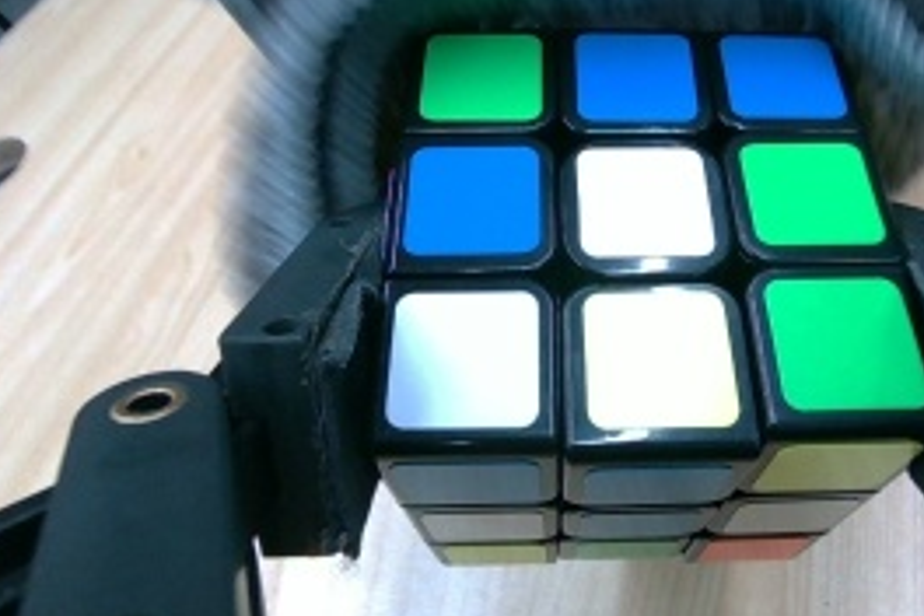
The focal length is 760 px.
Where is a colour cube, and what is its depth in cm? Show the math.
Pixel: (663, 386)
Edge pixels: (386, 297), (915, 297)
Apparent span = 915 - 386 = 529 px
Actual span ≈ 5.9 cm
Distance from the camera = focal length · actual span / apparent span = 760 · 5.9 / 529 = 8.5 cm
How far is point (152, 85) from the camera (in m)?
0.39
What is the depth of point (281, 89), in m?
0.11
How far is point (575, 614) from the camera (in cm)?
18.9
